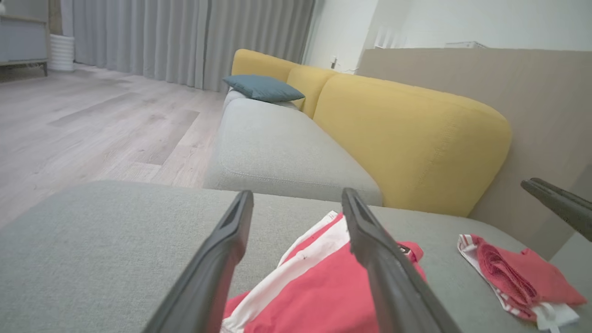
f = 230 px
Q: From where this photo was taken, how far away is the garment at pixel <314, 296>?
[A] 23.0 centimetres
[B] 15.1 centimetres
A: A
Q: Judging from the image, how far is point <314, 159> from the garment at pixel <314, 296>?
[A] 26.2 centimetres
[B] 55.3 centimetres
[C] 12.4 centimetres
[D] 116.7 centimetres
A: B
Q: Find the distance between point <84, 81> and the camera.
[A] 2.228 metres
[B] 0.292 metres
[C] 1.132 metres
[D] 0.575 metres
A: A
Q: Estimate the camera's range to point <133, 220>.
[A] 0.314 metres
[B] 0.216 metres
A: A
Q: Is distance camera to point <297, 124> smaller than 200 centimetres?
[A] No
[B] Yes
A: B
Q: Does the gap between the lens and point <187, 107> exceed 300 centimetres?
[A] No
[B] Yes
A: A
